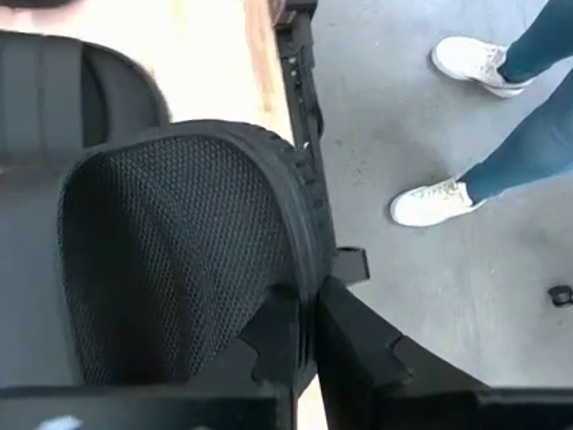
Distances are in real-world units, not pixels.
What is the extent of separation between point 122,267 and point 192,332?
0.028 m

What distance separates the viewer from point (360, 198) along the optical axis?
116.8 cm

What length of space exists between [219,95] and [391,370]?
1.073 feet

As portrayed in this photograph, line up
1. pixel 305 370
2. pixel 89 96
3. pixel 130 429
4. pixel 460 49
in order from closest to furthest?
1. pixel 130 429
2. pixel 305 370
3. pixel 89 96
4. pixel 460 49

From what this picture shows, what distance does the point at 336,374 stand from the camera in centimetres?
7.8

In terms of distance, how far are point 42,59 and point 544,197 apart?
4.259 ft

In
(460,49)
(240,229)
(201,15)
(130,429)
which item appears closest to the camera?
(130,429)

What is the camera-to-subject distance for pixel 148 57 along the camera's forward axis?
0.353 m

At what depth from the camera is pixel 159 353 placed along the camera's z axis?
12.5 centimetres

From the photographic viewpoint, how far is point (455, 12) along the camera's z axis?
1.218 metres

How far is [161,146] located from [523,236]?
4.306 ft

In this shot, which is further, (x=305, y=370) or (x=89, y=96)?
(x=89, y=96)

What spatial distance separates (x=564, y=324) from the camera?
4.069 ft

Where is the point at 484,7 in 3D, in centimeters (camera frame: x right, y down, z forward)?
(54.5, -57.2, 123.1)

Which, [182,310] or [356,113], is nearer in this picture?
[182,310]

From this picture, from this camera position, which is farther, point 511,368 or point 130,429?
point 511,368

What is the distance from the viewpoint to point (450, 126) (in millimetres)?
1208

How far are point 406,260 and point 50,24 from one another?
3.345 ft

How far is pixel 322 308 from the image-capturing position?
0.288 ft

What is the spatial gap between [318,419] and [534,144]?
2.096ft

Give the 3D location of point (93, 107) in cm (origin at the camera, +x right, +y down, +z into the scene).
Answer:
(-13.6, -7.6, 30.3)

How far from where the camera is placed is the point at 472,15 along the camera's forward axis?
1225 millimetres

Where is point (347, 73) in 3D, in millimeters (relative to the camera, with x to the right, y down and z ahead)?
(158, -373, 1168)
